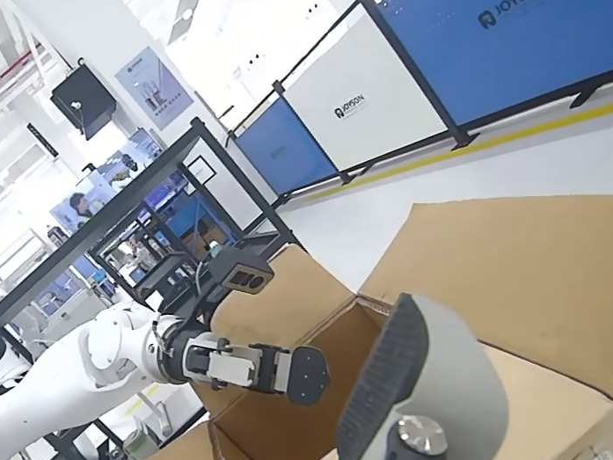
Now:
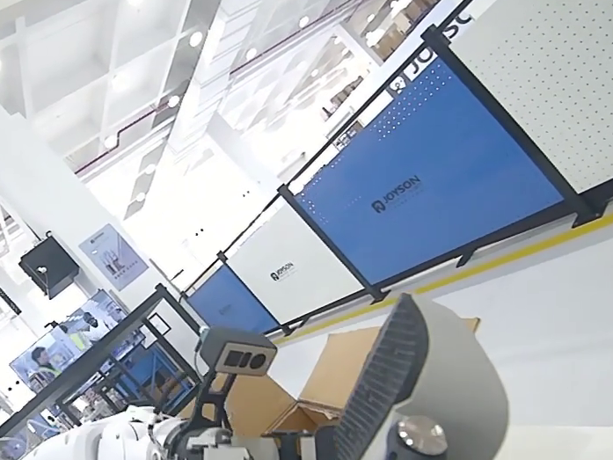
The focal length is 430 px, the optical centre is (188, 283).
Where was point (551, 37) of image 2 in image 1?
out of view
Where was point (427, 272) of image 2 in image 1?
[531, 112]
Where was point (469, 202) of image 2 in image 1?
[606, 21]
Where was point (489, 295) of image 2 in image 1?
[608, 148]
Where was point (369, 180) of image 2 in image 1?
out of view
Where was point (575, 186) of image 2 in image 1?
out of view
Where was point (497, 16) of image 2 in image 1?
out of view
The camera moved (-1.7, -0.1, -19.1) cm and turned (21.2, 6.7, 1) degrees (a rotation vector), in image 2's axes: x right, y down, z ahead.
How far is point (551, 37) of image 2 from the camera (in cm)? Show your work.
In image 1: out of view, so can't triangulate
Depth by eye ~ 164.2 cm
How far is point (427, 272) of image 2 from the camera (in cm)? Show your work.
In image 1: (531, 112)
Lens distortion: too large to triangulate
Depth by eye ~ 298.1 cm
